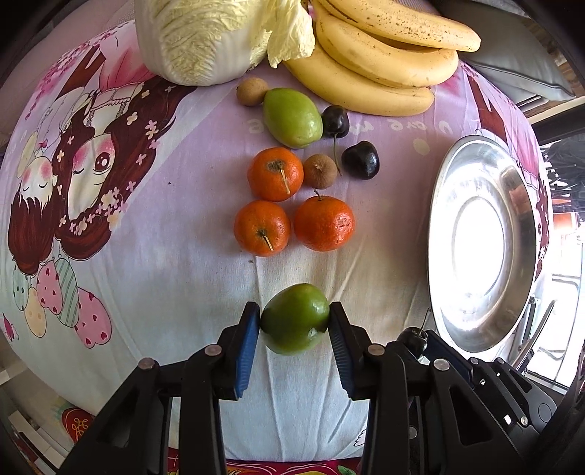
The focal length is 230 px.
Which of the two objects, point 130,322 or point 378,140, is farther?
point 378,140

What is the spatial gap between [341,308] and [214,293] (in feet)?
0.242

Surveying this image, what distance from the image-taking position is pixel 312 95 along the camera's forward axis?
139 millimetres

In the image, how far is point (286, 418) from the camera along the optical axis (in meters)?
0.130

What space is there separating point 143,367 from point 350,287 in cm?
12.0

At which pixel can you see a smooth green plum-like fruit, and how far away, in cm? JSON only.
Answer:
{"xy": [294, 319], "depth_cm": 10.3}

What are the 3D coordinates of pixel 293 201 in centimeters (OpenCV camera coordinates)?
(0.1, -3.0, 13.5)

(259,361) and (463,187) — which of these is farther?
(463,187)

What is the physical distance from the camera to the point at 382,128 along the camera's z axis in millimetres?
141

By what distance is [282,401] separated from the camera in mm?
130

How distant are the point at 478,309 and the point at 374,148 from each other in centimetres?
17.6

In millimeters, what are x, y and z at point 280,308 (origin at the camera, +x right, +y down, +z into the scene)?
(-5, 28, 106)

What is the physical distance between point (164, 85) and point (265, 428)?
0.284m

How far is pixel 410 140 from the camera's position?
14.3cm

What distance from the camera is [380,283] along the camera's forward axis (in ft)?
0.456

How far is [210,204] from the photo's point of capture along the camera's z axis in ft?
0.419

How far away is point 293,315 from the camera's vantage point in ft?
0.340
